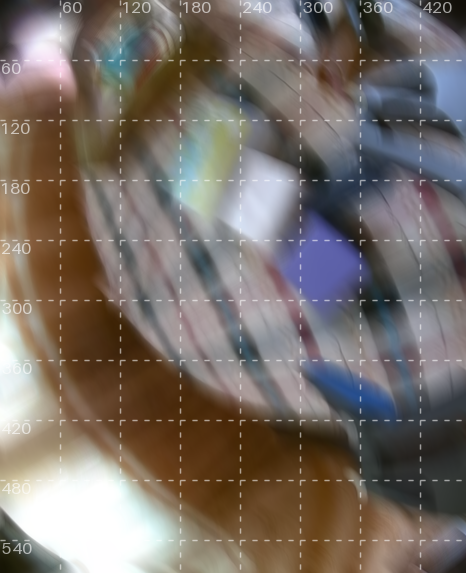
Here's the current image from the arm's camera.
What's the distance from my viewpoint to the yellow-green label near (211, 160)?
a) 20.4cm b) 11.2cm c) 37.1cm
b
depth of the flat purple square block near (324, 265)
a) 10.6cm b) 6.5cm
a
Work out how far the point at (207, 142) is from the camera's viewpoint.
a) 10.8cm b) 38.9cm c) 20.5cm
a
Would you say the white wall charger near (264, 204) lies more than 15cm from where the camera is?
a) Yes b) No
b
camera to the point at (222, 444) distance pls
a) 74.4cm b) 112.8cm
a
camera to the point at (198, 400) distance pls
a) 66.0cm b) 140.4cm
a
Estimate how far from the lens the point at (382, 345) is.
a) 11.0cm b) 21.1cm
a
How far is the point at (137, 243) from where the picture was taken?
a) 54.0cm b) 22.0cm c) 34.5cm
b
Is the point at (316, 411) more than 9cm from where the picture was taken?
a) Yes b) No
a
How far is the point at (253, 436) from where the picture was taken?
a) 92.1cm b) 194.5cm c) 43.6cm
a
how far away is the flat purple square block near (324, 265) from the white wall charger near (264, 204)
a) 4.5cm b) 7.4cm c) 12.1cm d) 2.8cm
a
